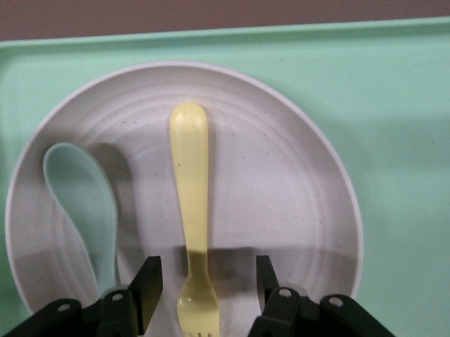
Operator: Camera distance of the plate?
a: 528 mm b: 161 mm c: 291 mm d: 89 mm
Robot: b
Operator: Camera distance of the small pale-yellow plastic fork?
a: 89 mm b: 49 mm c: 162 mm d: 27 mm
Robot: c
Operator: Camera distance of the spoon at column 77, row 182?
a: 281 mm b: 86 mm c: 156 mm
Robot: c
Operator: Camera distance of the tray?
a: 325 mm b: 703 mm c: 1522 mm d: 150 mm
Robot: d
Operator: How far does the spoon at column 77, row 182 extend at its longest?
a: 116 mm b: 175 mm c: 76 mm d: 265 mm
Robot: c
